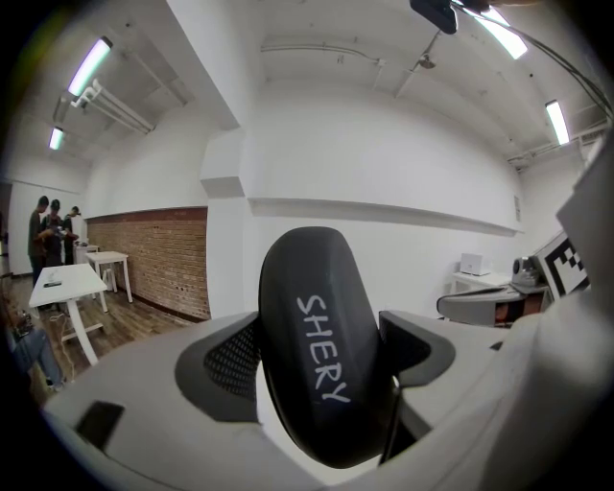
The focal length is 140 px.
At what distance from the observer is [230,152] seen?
915 mm

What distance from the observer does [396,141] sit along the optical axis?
42.78 inches

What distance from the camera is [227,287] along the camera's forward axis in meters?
1.10

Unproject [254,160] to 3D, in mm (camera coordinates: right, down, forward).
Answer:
(-456, -696, 1046)

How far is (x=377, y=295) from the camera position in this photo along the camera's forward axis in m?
1.34

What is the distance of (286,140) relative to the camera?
1.04 metres

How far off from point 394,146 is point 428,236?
38.99 inches

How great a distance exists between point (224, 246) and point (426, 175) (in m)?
1.98

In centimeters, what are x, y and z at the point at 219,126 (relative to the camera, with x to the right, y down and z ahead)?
(-74.0, -97.1, 86.0)

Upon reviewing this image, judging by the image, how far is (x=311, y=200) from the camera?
1145 mm

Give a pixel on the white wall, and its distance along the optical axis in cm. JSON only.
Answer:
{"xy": [384, 182], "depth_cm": 111.6}

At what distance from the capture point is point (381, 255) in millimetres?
1316

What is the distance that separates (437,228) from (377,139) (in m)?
1.15

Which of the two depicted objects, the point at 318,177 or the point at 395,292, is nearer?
the point at 318,177

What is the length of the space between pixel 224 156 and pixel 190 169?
1.726ft

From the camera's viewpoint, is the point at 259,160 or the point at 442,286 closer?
the point at 259,160

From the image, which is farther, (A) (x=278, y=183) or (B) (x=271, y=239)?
(B) (x=271, y=239)

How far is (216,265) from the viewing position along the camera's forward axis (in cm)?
108.4
